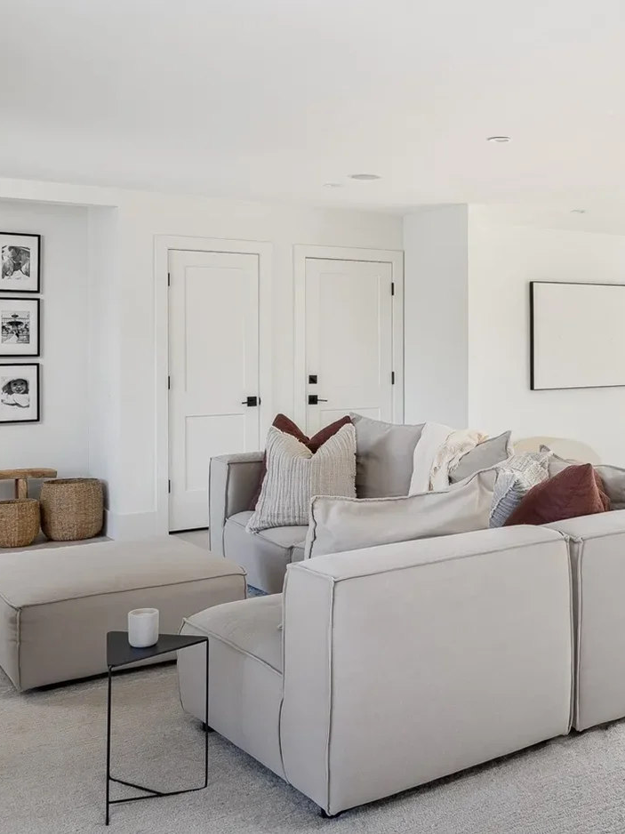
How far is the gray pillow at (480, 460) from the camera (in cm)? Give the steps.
Edge pixels: (450, 474), (510, 444)
Physical size ≈ 28.1 cm
Size in pixels = √((510 − 450)² + (474 − 444)²) = 67 px
Focal length ≈ 950 px
Depth = focal length × physical size / size in pixels = 950 × 28.1 / 67 = 398.4 cm
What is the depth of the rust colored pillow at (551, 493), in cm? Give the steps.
Edge pixels: (504, 523), (608, 501)
Physical size ≈ 34.8 cm
Size in pixels = √((608 − 504)² + (523 − 501)²) = 106 px
Depth = focal length × physical size / size in pixels = 950 × 34.8 / 106 = 311.9 cm
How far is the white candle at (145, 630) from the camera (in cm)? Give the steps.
Edge pixels: (142, 608), (142, 648)
Physical size ≈ 10.9 cm
Size in pixels = 648 − 608 = 40 px
Depth = focal length × physical size / size in pixels = 950 × 10.9 / 40 = 258.9 cm
